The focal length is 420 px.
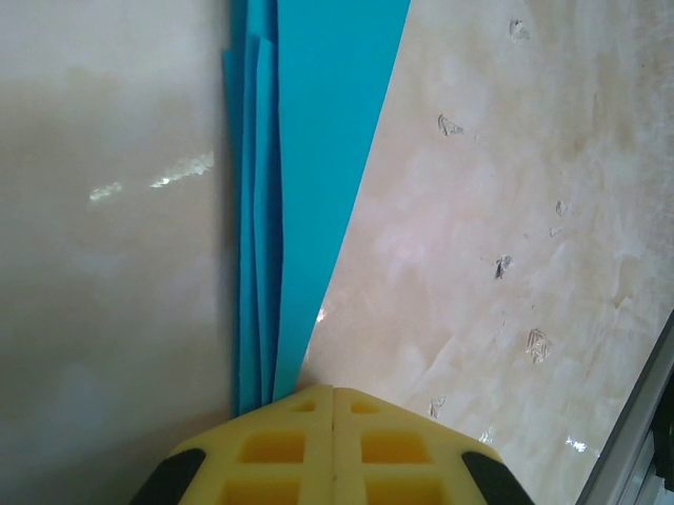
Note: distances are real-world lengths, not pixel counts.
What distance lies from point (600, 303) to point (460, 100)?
148 mm

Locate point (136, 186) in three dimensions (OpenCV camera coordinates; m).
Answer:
(-0.031, -0.011, 0.067)

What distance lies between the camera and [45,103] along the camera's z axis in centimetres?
5.8

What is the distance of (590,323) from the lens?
19.9 centimetres

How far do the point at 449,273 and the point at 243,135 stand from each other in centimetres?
7.4

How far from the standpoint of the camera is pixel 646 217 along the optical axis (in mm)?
248

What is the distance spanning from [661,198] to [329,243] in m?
0.285

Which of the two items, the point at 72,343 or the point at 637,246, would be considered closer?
the point at 72,343

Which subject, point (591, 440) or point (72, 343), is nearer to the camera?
point (72, 343)

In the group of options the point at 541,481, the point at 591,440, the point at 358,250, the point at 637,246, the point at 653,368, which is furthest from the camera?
the point at 653,368

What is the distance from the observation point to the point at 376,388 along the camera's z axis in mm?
106

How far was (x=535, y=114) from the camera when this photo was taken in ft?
0.494

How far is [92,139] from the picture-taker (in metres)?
0.062

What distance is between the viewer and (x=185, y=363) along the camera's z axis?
74 millimetres

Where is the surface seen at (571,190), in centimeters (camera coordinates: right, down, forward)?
(10.3, -2.8, 17.5)

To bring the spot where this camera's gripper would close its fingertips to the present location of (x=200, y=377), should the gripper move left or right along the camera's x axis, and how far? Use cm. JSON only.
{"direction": "left", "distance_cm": 2.5}

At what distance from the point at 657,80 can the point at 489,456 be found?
0.930ft

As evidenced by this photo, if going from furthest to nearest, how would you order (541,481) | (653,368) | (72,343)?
(653,368) → (541,481) → (72,343)

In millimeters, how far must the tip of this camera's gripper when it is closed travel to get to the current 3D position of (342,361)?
11

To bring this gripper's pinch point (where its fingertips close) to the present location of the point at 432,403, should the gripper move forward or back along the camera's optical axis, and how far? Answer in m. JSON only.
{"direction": "forward", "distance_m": 0.028}

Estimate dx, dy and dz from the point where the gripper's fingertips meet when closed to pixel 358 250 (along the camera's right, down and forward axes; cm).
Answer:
(0.6, -3.5, 0.5)

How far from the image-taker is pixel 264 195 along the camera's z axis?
79mm

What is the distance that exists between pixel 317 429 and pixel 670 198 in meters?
0.324

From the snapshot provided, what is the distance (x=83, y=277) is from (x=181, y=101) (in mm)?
33

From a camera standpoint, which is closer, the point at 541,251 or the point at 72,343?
the point at 72,343

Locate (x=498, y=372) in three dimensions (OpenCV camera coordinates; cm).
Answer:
(5.9, 4.1, 14.5)

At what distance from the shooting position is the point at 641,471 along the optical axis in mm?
282
